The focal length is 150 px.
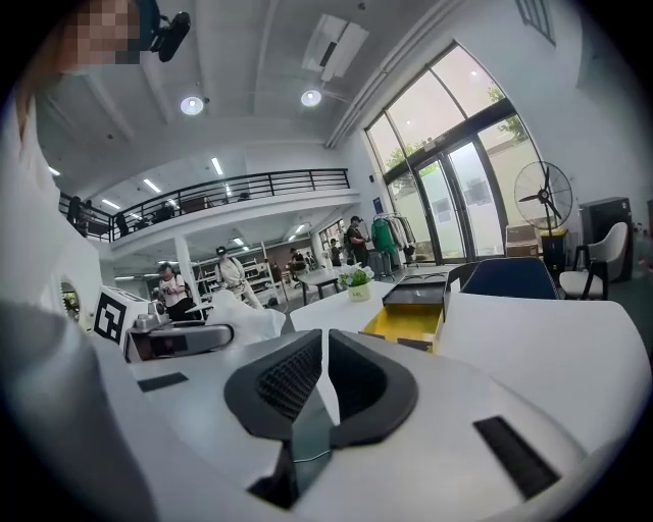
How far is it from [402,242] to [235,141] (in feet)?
18.61

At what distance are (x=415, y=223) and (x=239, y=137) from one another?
587.4 centimetres

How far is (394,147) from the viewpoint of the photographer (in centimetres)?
346.9

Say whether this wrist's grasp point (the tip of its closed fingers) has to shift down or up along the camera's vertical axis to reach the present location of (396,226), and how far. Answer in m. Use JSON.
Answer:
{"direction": "up", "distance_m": 0.683}

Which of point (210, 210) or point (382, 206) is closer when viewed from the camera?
point (210, 210)

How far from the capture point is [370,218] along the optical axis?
460.0 centimetres

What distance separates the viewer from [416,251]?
12.468 ft

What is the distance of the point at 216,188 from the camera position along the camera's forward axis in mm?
3604

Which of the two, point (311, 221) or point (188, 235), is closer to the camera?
point (188, 235)

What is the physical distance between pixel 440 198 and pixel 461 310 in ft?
11.52

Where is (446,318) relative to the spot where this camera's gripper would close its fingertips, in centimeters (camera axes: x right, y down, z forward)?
(36.4, 13.8, 27.0)

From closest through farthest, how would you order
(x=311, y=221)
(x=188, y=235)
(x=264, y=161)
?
(x=188, y=235) → (x=264, y=161) → (x=311, y=221)

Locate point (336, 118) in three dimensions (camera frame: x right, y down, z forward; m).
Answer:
(0.309, -4.715, 4.314)

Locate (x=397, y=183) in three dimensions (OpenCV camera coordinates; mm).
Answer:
(1908, -1963, 3775)

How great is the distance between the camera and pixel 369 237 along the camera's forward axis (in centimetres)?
476.6

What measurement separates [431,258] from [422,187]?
1.75m

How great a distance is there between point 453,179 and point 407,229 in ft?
4.87

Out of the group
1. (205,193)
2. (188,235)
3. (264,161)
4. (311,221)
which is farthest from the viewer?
(311,221)

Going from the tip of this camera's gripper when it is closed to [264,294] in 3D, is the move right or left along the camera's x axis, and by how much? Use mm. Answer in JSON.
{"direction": "left", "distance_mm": 1883}

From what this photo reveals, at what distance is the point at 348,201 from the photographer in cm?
472.4

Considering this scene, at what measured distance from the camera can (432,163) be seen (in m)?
2.75

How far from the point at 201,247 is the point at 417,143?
25.211ft

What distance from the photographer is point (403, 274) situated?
3348 mm

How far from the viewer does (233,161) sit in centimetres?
448.5

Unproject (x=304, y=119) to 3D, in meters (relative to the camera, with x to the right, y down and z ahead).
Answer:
(-0.812, -4.854, 4.465)

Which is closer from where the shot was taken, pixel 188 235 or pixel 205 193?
pixel 188 235

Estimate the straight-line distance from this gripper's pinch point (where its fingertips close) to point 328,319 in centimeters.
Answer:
56.9
